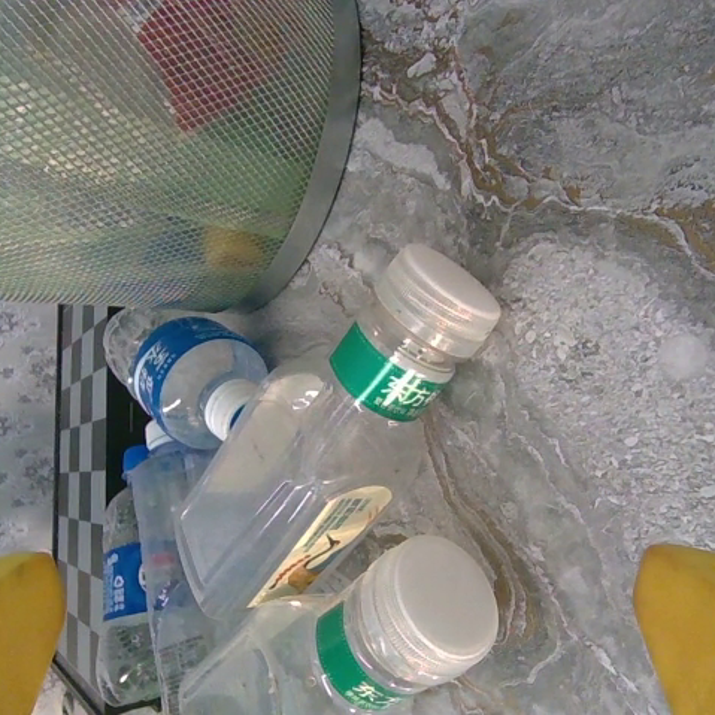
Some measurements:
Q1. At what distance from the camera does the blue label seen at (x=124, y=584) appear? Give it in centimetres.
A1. Its depth is about 35.1 centimetres.

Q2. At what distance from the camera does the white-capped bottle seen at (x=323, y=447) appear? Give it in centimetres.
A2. Its depth is about 20.0 centimetres.

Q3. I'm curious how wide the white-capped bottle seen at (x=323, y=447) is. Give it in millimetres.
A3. The white-capped bottle seen at (x=323, y=447): about 65 millimetres.

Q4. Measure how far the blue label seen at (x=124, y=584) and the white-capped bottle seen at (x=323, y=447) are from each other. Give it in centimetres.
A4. 22.3 centimetres or so.

